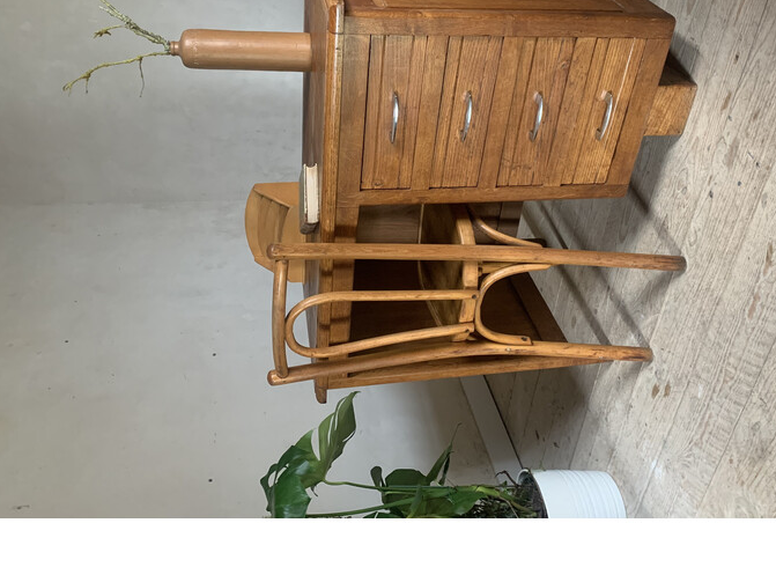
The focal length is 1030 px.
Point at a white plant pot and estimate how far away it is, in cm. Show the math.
Position in the image: (578, 494)
Edge pixels: (522, 474), (623, 503)
Span in the image = sqrt((623 - 522)^2 + (503 - 474)^2) = 105 px
True span: about 21.9 cm
Distance = focal length * true span / span in the image = 1030 * 21.9 / 105 = 214.8 cm
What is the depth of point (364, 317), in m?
2.089
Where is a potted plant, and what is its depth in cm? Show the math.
Position in the image: (389, 488)
Edge pixels: (271, 465), (541, 509)
Span in the image = sqrt((541 - 271)^2 + (509 - 465)^2) = 274 px
True span: about 59.3 cm
Distance = focal length * true span / span in the image = 1030 * 59.3 / 274 = 222.9 cm
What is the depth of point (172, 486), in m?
3.021
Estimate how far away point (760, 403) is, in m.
1.804
